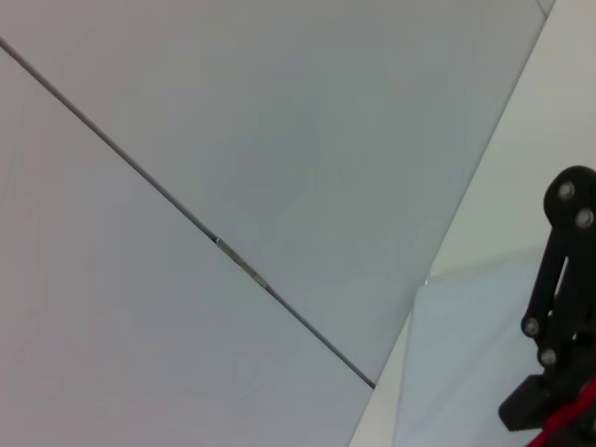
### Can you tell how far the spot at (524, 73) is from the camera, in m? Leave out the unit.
0.605

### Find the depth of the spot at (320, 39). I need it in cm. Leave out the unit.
43.5

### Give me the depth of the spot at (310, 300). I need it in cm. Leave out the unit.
43.2

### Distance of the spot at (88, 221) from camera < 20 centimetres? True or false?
false

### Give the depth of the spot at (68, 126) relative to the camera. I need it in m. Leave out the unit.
0.329

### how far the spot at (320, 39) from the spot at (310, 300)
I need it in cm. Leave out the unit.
16.9

